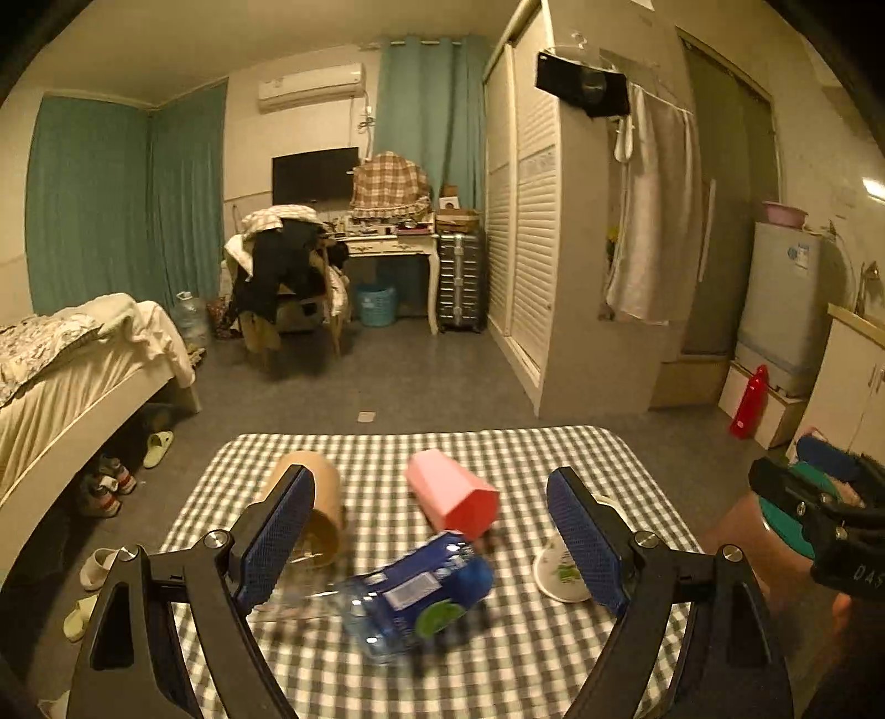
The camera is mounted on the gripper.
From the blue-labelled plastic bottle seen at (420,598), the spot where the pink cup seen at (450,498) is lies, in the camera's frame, 0.024m right, 0.040m up and 0.096m forward.
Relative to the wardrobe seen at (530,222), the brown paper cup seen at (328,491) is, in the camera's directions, 0.606m left, 0.901m down and 1.284m back.
